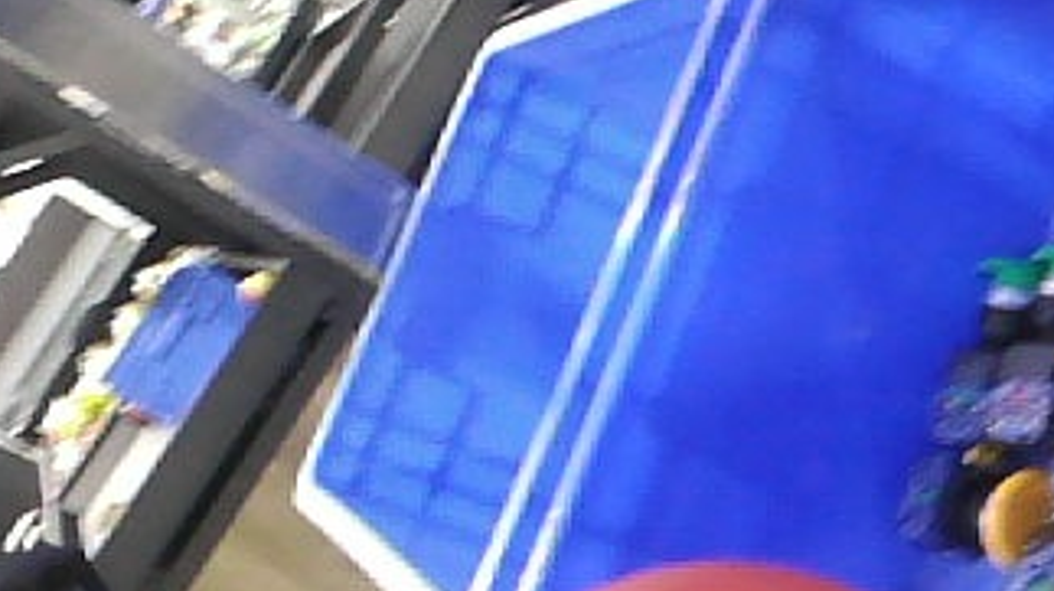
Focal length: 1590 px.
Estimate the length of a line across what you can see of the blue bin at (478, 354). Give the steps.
Real span ~ 32.8 cm
Edge pixels: (385, 590), (617, 5)
Apparent span = sqrt((617 - 385)**2 + (590 - 5)**2) = 629 px
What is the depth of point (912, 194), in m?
0.645
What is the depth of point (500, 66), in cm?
105.0
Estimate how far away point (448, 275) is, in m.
1.049
